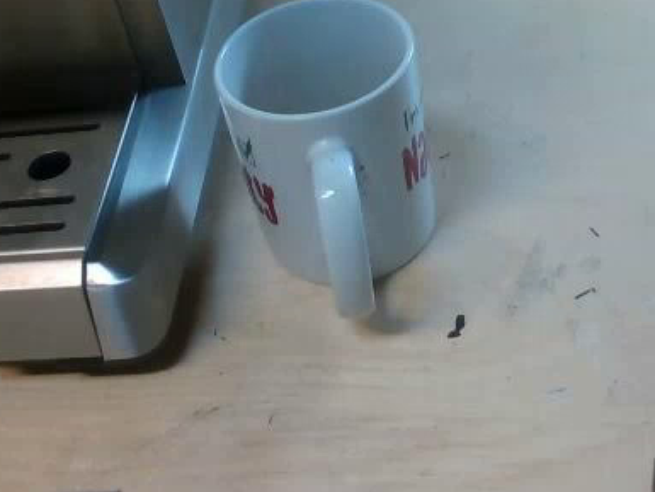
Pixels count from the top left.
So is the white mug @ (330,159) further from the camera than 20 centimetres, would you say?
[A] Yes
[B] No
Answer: A
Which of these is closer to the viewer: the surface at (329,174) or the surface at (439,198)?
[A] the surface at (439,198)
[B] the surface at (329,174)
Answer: B
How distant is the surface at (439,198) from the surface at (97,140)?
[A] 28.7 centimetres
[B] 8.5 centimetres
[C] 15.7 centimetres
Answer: C
